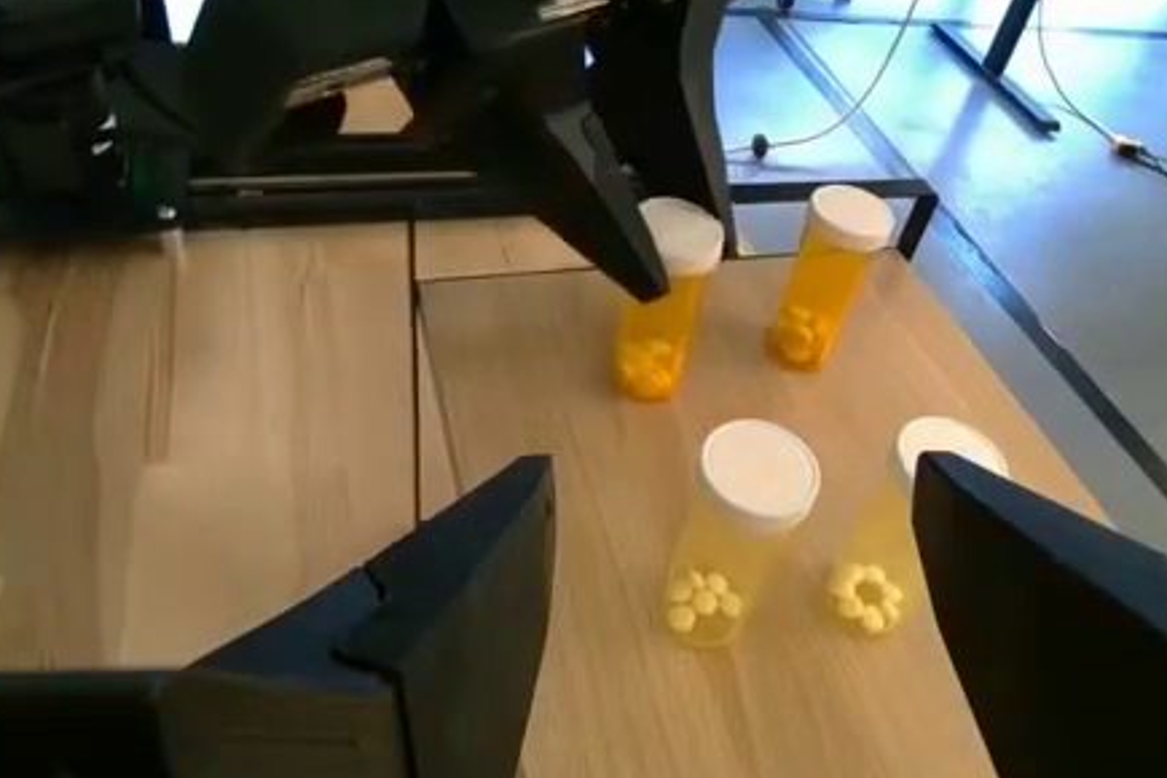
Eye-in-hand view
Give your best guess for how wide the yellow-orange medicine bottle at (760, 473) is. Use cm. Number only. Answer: 2.2
